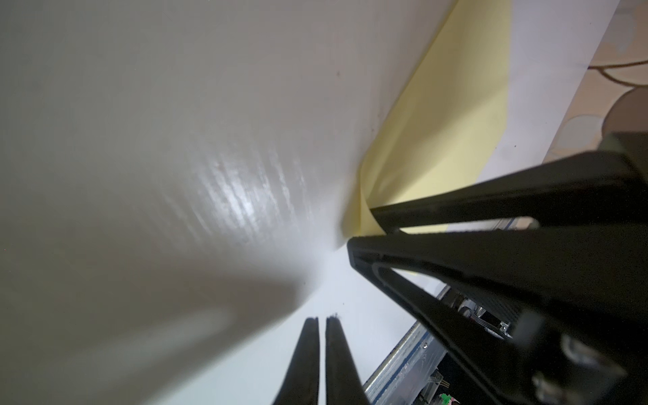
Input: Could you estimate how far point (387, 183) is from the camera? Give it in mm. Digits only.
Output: 108
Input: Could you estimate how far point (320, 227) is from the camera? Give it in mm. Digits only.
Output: 91
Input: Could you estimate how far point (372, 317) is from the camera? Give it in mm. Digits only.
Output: 169
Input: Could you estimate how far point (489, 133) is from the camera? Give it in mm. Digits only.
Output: 170
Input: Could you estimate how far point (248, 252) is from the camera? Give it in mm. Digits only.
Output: 73
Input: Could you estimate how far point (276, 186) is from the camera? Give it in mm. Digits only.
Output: 69
